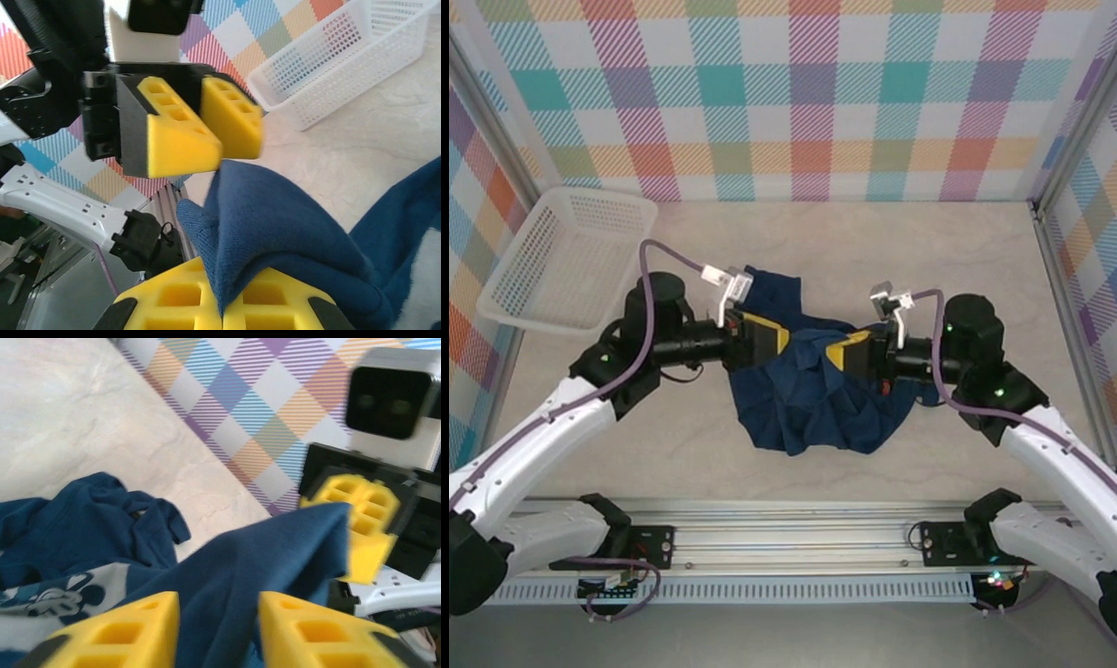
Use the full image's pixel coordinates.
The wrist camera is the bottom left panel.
how much the gripper must go left-right, up-down and front-back for touching the shirt near (255, 564)?
Answer:
right: 14 mm; up: 6 mm; forward: 15 mm
